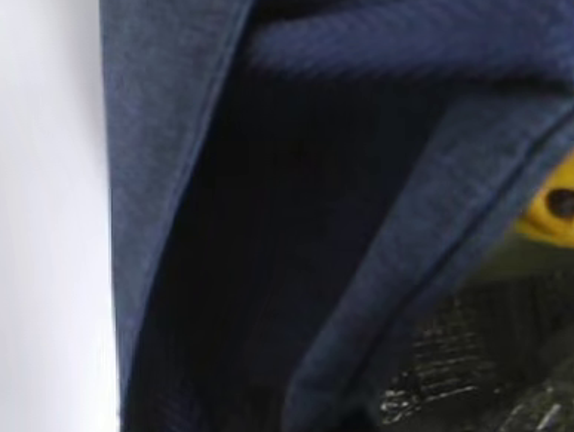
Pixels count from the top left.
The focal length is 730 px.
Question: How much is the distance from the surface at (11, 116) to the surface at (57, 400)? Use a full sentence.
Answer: The 3D distance between the surface at (11, 116) and the surface at (57, 400) comes to 11.6cm.

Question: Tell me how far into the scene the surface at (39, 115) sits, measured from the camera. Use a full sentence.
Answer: The distance between the lens and the surface at (39, 115) is 29.0cm.

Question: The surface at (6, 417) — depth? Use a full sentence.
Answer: Measured from the camera, the surface at (6, 417) is 30.0cm away.

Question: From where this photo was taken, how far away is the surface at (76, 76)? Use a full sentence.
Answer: The surface at (76, 76) has a depth from the camera of 28.9cm.

